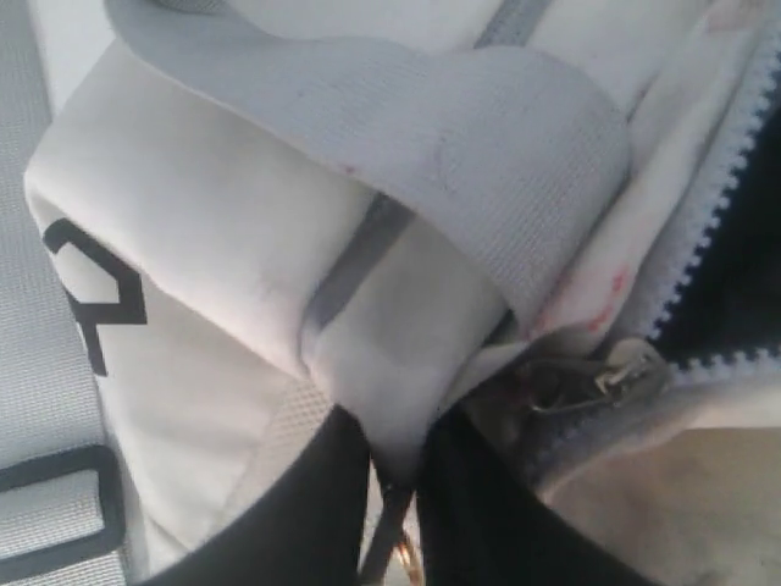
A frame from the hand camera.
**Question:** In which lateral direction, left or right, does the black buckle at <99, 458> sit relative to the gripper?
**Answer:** Left for the black buckle at <99, 458>.

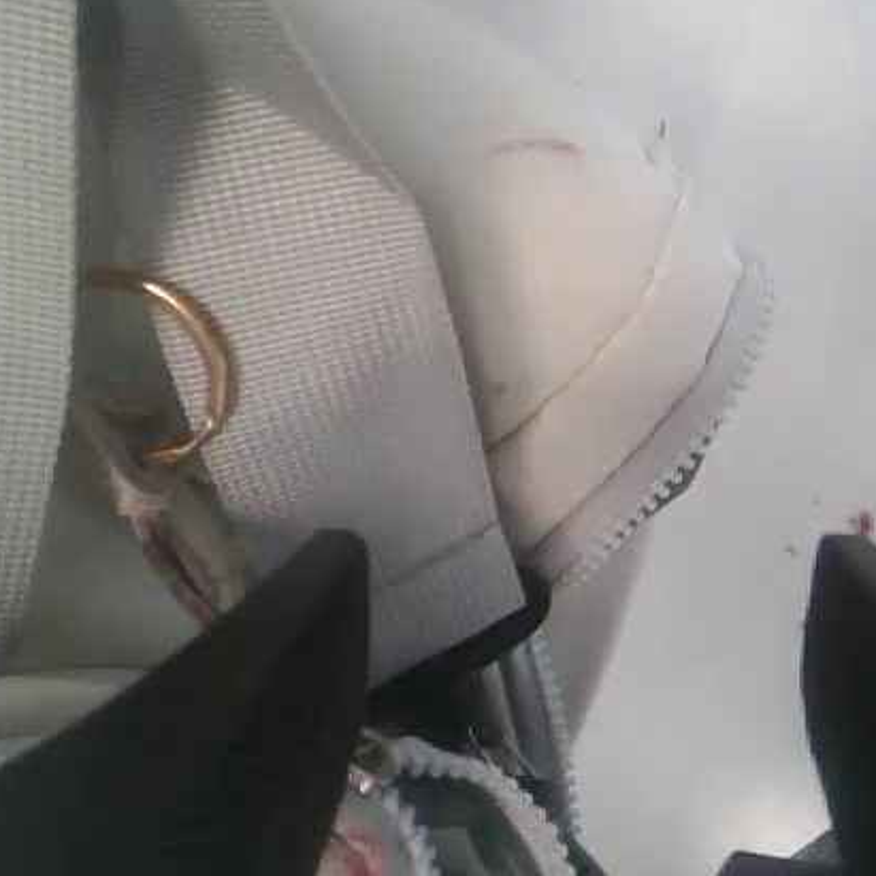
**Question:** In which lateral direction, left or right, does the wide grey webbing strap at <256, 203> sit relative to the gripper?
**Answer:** Left for the wide grey webbing strap at <256, 203>.

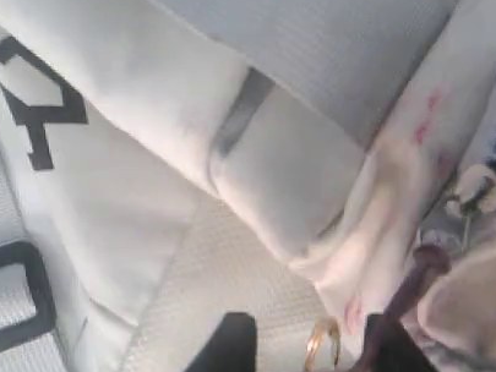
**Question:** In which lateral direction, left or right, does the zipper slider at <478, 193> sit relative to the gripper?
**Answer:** Right for the zipper slider at <478, 193>.

